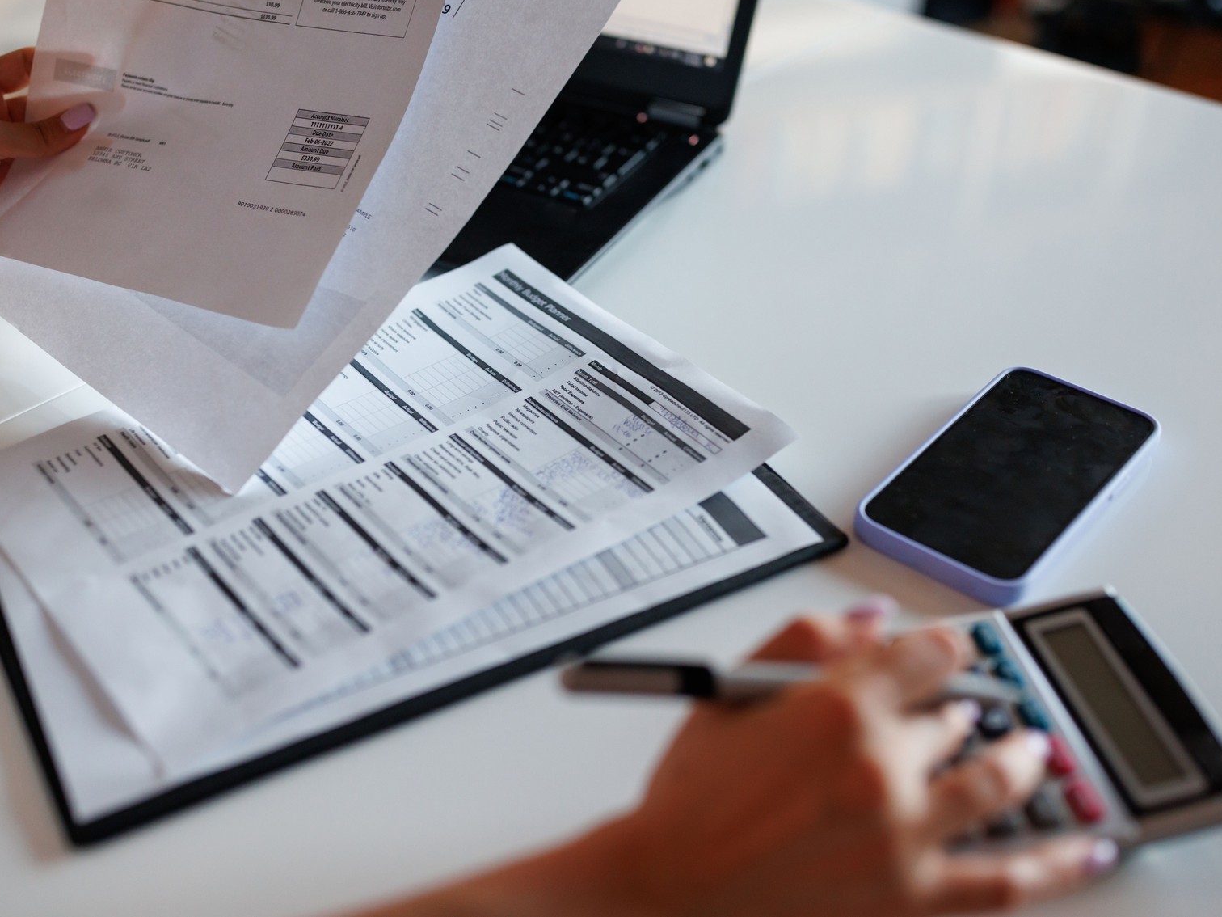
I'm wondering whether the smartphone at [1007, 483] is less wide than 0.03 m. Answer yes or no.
No

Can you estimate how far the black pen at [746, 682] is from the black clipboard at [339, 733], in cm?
13 cm

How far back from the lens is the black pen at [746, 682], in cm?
46 cm

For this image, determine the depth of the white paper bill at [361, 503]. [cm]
58 cm

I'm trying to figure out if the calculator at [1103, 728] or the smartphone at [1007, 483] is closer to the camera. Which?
The calculator

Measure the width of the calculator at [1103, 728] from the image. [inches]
4 in

